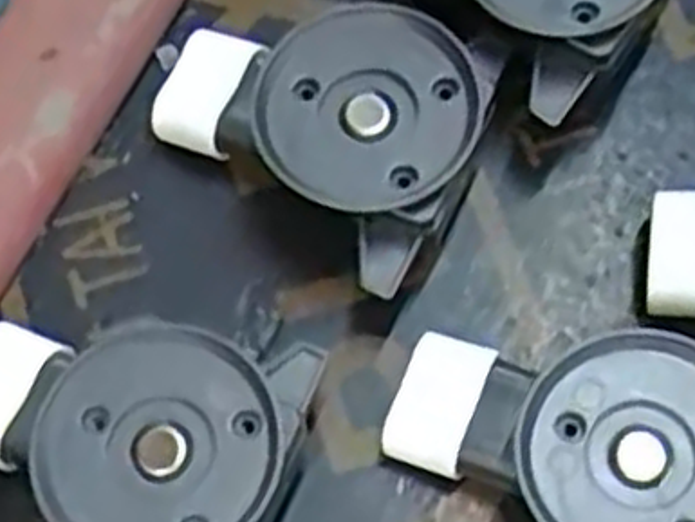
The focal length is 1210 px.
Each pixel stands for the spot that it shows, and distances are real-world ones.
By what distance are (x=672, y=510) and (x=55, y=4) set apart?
160 millimetres

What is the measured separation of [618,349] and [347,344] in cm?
5.8

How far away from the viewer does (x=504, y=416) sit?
21.8 cm

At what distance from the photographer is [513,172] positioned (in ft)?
0.842

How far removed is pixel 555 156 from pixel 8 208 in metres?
0.113

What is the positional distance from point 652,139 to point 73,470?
135 millimetres

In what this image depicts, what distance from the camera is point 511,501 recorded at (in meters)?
0.227

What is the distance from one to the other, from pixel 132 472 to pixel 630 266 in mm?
108

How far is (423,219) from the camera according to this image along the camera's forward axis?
22.4 centimetres

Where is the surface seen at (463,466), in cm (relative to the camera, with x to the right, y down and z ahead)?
(2.1, 3.8, 22.2)

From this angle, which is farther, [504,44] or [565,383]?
[504,44]

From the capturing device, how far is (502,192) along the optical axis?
256 millimetres

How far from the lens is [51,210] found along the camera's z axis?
0.255 m

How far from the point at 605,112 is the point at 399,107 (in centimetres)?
5.0

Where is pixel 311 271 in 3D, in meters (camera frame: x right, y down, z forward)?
(-0.007, 0.002, 0.250)

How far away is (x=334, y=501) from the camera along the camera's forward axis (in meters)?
0.232

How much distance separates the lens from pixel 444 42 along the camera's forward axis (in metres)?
0.232

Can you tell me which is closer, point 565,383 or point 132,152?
point 565,383

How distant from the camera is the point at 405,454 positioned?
0.224 m

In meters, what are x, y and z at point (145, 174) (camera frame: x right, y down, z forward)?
(-0.043, -0.018, 0.260)
